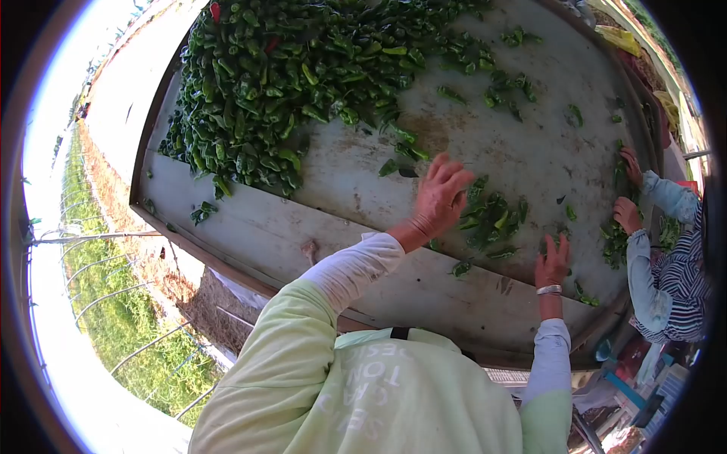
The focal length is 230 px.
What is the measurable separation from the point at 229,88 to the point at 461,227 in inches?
22.68

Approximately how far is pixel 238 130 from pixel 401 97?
360 millimetres

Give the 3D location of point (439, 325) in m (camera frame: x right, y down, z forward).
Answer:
(0.170, 0.223, 0.479)

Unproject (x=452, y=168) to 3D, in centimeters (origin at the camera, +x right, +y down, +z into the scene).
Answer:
(14.5, -9.9, 35.9)

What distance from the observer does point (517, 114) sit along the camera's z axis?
0.40 m

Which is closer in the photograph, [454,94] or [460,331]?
[454,94]

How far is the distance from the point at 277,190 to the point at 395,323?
40.0 centimetres

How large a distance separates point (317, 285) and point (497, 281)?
1.276 feet

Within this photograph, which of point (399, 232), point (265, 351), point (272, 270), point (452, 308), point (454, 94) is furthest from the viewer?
point (272, 270)

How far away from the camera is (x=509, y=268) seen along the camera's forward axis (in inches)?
17.87

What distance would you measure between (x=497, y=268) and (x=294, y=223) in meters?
0.46

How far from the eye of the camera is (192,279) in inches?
77.22

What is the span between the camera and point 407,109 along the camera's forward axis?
44.1cm

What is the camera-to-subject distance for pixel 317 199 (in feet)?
1.63

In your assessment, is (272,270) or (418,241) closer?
(418,241)

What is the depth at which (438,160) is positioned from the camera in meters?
0.37

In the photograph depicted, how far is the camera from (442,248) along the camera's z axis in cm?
46.4

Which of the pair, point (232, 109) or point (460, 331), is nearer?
point (232, 109)

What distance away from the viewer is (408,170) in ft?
1.50

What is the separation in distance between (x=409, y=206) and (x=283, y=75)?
1.280 ft

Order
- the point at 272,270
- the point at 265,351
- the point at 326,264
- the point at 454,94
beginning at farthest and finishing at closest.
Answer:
the point at 272,270
the point at 454,94
the point at 326,264
the point at 265,351

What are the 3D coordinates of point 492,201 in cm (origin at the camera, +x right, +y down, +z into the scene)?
(26.0, -5.6, 42.1)

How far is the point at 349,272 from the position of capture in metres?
0.32
